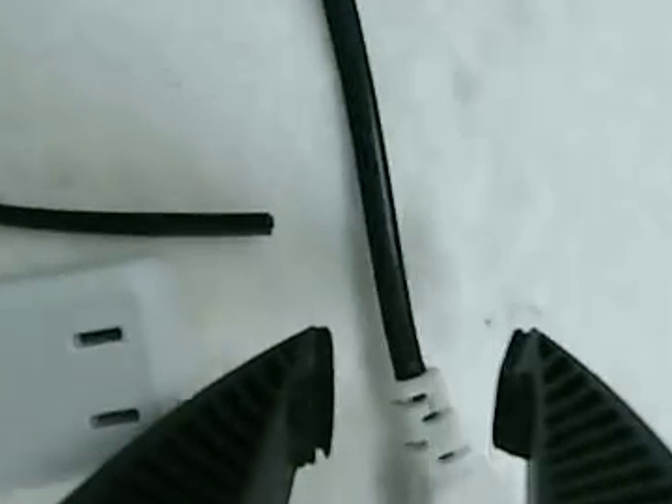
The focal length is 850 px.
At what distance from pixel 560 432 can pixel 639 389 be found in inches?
2.13

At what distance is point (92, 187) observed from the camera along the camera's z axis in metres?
0.136

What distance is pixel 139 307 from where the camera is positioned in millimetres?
121

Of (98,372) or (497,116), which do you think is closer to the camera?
(98,372)

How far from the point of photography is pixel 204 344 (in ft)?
0.465

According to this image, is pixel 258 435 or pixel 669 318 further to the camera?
pixel 669 318

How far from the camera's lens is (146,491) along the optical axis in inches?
3.82

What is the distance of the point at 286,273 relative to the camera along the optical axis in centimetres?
14.1

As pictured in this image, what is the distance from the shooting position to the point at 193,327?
5.56 inches

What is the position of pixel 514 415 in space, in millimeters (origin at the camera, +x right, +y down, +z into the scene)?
(24, 22, 116)

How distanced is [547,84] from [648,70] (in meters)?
0.018

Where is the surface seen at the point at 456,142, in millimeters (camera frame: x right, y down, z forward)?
(20, -18, 141)

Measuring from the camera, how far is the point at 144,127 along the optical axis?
135 millimetres

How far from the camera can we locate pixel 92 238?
0.137 metres

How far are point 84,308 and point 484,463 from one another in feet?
0.245

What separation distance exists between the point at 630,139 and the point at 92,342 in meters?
0.093

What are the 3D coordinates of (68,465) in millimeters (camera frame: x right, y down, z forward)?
(-38, 30, 122)

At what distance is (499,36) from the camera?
139 mm

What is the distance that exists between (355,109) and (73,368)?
0.059 m

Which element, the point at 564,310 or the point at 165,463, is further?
the point at 564,310
